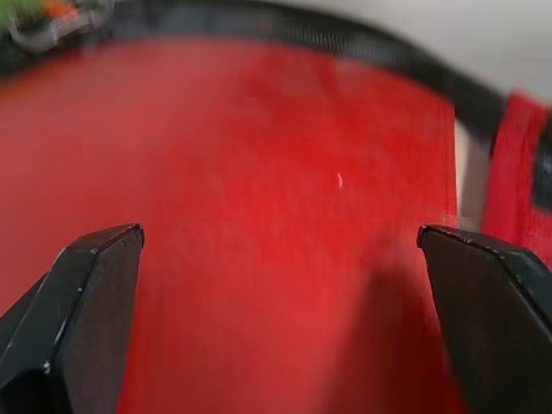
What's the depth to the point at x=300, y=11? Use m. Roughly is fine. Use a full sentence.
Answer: The range from the camera to the point at x=300, y=11 is 0.18 meters.
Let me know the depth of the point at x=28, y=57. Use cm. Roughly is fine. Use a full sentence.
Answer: In camera coordinates, the point at x=28, y=57 has a depth of 16 centimeters.
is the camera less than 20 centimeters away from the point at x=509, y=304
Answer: yes
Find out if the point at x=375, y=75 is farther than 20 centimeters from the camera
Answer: no
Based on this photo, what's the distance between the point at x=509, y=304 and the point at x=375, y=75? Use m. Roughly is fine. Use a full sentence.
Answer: The distance of the point at x=509, y=304 from the point at x=375, y=75 is about 0.11 meters.
